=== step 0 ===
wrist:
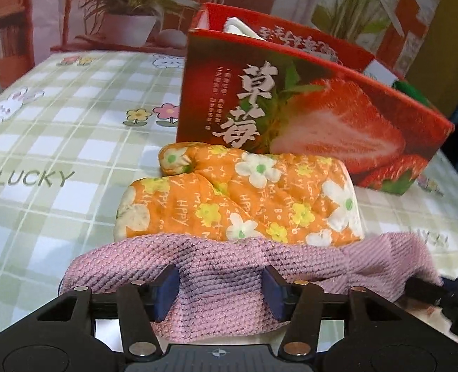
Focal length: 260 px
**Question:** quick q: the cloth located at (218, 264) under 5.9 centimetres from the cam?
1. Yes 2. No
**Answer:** 2.

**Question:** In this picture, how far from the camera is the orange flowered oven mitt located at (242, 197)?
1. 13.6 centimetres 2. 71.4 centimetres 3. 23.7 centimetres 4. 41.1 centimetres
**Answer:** 3.

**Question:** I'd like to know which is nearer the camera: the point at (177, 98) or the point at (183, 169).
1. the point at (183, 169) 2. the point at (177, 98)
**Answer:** 1.

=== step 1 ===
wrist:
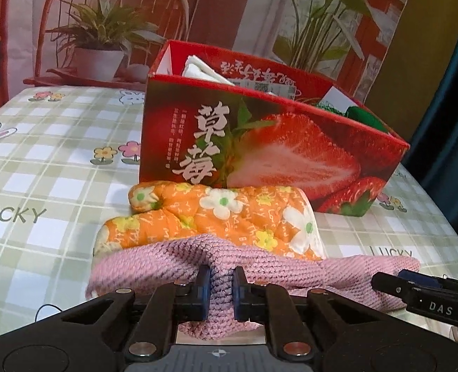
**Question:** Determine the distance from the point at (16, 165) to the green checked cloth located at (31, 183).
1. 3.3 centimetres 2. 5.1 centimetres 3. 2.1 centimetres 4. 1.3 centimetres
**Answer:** 2.

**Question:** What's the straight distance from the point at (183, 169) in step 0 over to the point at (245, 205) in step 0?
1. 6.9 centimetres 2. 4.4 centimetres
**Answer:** 1.

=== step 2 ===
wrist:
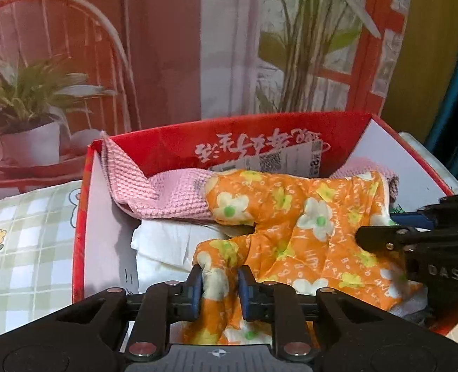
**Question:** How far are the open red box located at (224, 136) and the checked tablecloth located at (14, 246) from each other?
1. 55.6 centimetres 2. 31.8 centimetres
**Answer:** 2.

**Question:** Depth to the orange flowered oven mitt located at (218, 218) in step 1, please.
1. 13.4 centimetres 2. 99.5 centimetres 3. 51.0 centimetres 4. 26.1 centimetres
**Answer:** 4.

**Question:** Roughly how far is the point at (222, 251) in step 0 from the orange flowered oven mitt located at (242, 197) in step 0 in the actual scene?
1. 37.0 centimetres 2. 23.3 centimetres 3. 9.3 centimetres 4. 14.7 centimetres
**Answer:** 3.

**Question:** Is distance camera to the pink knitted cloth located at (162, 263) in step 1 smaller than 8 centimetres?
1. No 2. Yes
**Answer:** 1.

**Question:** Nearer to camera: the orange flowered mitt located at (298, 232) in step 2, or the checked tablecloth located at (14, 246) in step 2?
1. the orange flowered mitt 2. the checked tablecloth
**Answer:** 1.

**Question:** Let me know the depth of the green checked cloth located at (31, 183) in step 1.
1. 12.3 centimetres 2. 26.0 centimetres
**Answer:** 2.

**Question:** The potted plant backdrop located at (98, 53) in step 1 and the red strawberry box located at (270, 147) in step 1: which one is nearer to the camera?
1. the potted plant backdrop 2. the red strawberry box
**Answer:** 2.

